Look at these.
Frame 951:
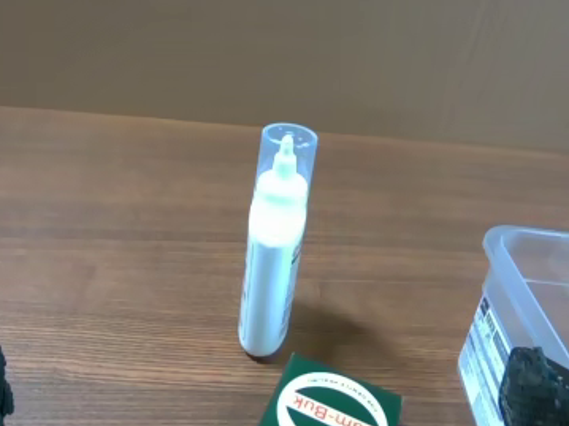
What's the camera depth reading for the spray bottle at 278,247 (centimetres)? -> 27.2 cm
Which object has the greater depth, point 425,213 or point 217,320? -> point 425,213
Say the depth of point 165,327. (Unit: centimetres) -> 33.4 cm
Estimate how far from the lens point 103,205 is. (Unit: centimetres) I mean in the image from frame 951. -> 44.2 cm
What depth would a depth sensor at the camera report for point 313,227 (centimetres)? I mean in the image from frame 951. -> 45.5 cm
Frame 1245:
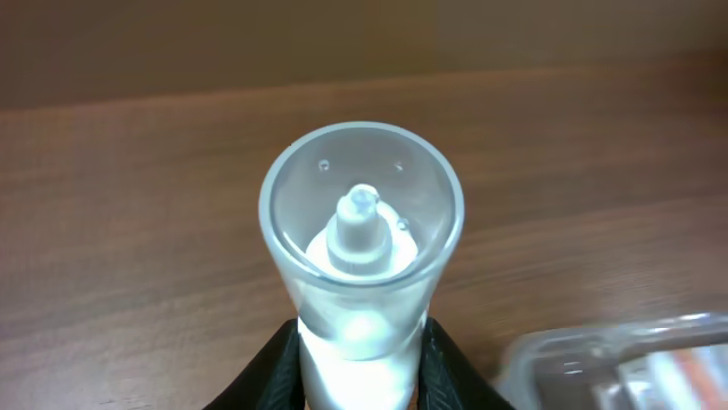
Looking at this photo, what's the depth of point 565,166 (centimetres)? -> 39.0 cm
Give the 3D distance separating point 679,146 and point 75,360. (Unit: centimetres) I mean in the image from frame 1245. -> 61.5 cm
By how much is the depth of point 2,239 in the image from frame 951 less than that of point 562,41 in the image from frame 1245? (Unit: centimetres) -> 9.1 cm
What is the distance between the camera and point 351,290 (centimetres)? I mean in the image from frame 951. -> 39.0 cm
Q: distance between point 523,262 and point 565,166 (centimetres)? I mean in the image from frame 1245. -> 13.7 cm
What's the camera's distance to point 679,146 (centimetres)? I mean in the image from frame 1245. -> 42.2 cm
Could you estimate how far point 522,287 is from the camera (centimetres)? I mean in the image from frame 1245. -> 30.7 cm
